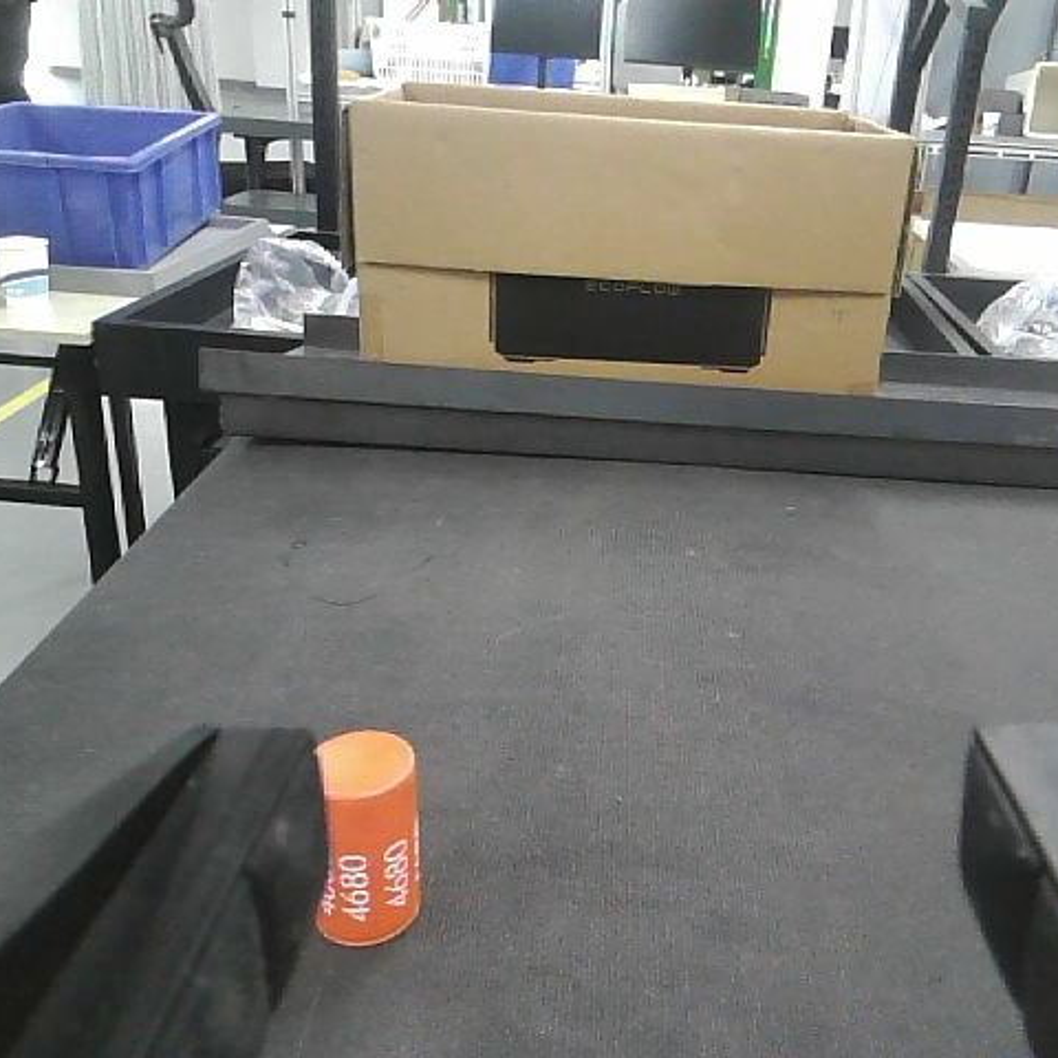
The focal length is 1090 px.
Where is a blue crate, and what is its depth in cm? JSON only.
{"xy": [117, 186], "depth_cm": 140.5}
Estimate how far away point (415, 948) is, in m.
0.47
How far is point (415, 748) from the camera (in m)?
0.59
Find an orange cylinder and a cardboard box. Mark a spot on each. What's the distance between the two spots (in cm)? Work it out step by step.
Orange cylinder: pixel (373, 898), depth: about 45.7 cm
Cardboard box: pixel (549, 232), depth: about 89.9 cm
Offset across the image: about 38.1 cm
Depth offset = 89.9 - 45.7 = 44.2 cm
Distance = sqrt(offset across the image^2 + depth offset^2) = sqrt(38.1^2 + 44.2^2) = 58.4 cm
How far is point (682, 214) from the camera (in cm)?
89.9
